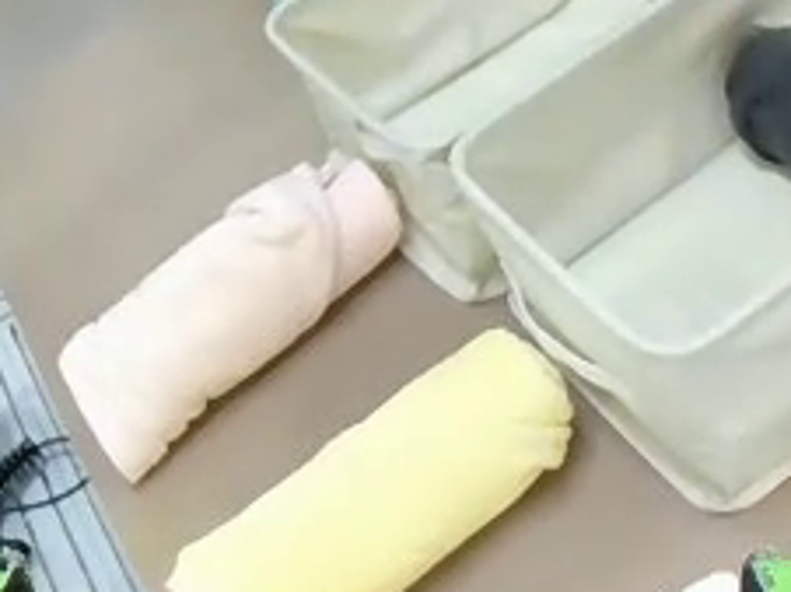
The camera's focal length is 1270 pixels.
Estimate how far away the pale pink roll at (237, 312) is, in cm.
81.1
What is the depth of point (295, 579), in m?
0.628
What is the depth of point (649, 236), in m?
0.784
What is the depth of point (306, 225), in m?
0.798
